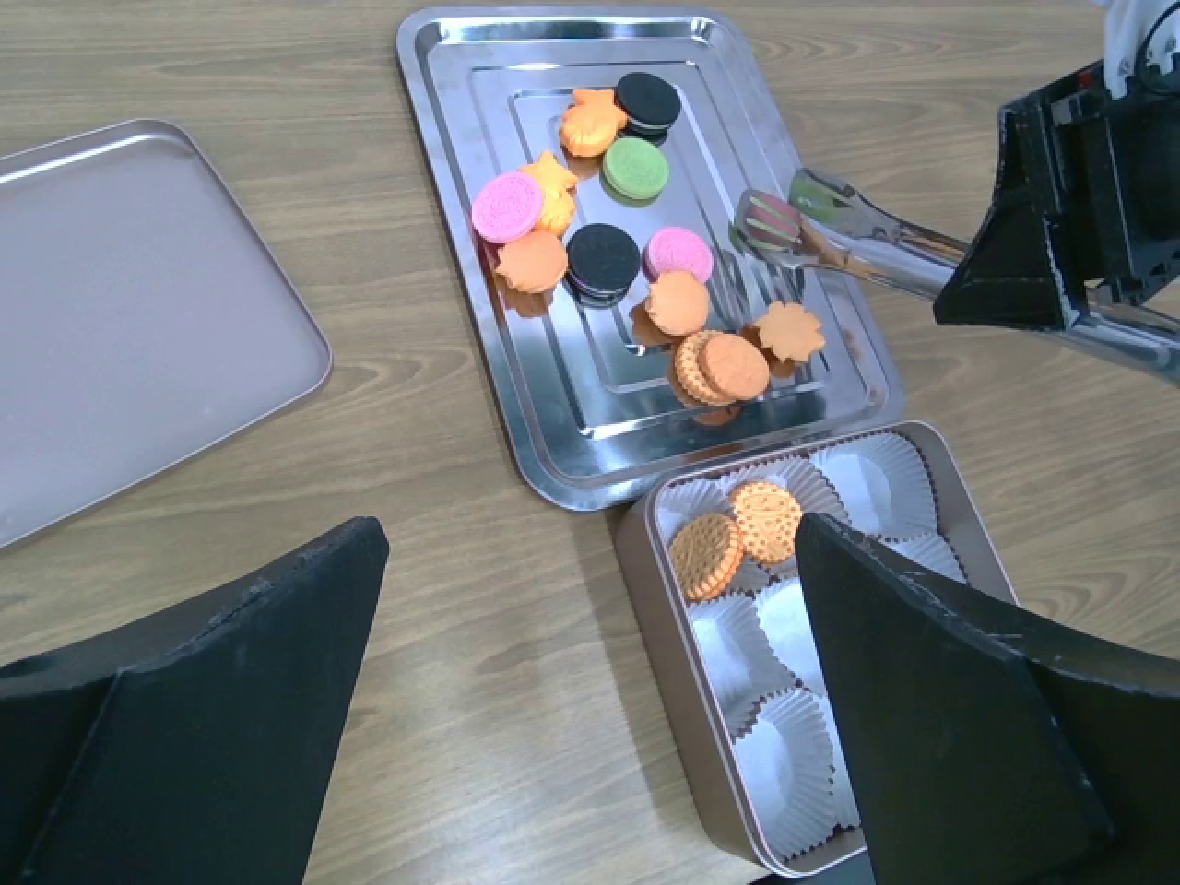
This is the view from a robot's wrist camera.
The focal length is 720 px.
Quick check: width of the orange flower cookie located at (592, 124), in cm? Somewhere near 4.1 cm.
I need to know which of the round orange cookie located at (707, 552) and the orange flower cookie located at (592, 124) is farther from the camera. The orange flower cookie, I'd say.
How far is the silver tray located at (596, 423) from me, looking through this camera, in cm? The silver tray located at (596, 423) sits about 41.1 cm away.
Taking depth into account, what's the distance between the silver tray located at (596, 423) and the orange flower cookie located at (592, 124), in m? Close to 0.201 m.
